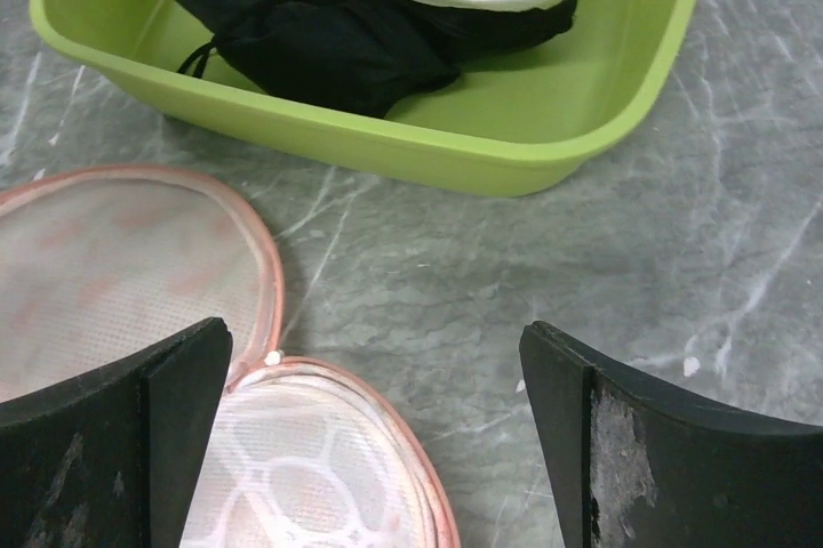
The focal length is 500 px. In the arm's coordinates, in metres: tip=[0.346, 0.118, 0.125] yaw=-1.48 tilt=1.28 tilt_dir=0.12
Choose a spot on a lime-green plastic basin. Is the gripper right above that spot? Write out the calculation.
Lime-green plastic basin: at (446, 143)
Spot straight below the gripper: (405, 397)
Gap right in the picture ≈ 0.025 m
Gap up in the picture ≈ 0.096 m
Picture right, in the arm's axes = (cos(yaw), sin(yaw)) = (cos(-1.48), sin(-1.48)) = (0.091, -0.996)
Picture up, in the arm's axes = (-sin(yaw), cos(yaw)) = (0.996, 0.091)
Move = gap right × picture right + gap up × picture up = 0.025 × (0.091, -0.996) + 0.096 × (0.996, 0.091) = (0.098, -0.016) m
New position = tip + move = (0.346, 0.118) + (0.098, -0.016) = (0.444, 0.102) m
Length of the move = √(0.098² + (-0.016)²) = 0.099 m
Lined up (within 0.02 m)? 0.099 ≥ 0.02, so no
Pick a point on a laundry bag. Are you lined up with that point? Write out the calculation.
Laundry bag: at (112, 254)
Spot straight below the gripper: (405, 397)
Gap right in the picture ≈ -0.170 m
Gap up in the picture ≈ 0.081 m
Picture right, in the arm's axes = (cos(yaw), sin(yaw)) = (cos(-1.48), sin(-1.48)) = (0.091, -0.996)
Picture up, in the arm's axes = (-sin(yaw), cos(yaw)) = (0.996, 0.091)
Move = gap right × picture right + gap up × picture up = -0.170 × (0.091, -0.996) + 0.081 × (0.996, 0.091) = (0.065, 0.177) m
New position = tip + move = (0.346, 0.118) + (0.065, 0.177) = (0.411, 0.295) m
Length of the move = √(0.065² + 0.177²) = 0.189 m
Lined up (within 0.02 m)? 0.189 ≥ 0.02, so no
